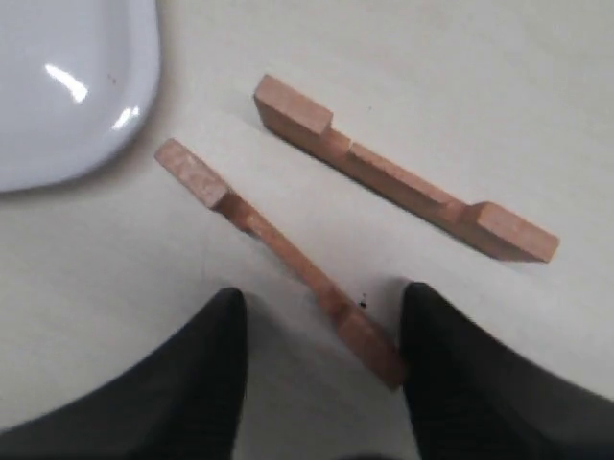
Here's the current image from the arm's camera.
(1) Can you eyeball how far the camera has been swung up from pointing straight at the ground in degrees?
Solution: around 2°
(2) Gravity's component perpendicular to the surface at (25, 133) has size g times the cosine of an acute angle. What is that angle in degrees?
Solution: around 22°
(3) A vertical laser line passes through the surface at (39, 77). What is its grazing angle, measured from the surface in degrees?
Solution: around 90°
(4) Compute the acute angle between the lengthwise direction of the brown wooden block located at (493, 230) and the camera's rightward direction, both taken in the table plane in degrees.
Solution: around 30°
